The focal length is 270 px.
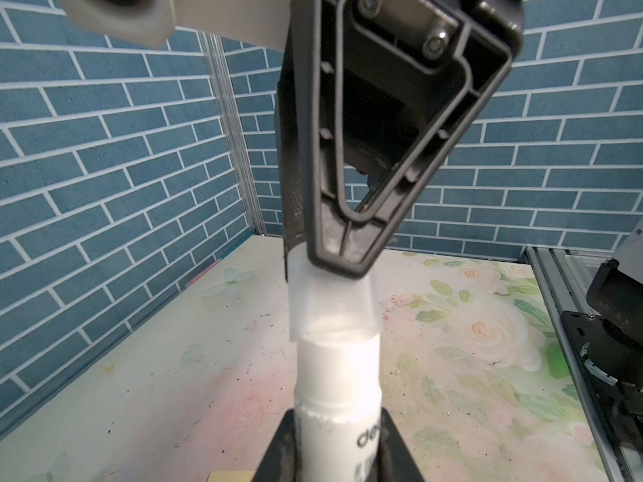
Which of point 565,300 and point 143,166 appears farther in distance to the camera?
point 143,166

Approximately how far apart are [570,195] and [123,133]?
2.836ft

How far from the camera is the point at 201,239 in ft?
2.31

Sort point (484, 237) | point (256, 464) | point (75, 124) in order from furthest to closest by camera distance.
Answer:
1. point (484, 237)
2. point (75, 124)
3. point (256, 464)

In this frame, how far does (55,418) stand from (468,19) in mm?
605

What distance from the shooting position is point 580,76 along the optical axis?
45.7 centimetres

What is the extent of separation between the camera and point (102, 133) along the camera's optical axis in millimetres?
499

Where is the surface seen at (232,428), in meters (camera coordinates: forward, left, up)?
(0.342, 0.114, -0.229)

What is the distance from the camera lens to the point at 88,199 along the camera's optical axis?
483mm

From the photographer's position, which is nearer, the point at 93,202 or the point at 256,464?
the point at 256,464

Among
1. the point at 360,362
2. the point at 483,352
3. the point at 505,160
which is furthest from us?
the point at 505,160

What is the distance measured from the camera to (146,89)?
0.56 m

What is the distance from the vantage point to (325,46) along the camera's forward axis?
0.07 m

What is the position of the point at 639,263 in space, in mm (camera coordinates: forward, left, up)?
(262, -328, -21)

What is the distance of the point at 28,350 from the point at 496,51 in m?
0.64

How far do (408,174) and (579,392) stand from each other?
44.0 cm

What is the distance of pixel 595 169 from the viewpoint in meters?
0.50

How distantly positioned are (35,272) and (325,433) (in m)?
0.56

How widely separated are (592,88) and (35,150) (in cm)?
87.7

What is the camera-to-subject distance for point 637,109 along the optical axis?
1.468 feet

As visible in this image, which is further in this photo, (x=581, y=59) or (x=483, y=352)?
(x=581, y=59)

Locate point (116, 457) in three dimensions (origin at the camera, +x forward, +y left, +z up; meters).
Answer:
(0.332, 0.256, -0.253)

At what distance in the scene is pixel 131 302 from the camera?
0.56m
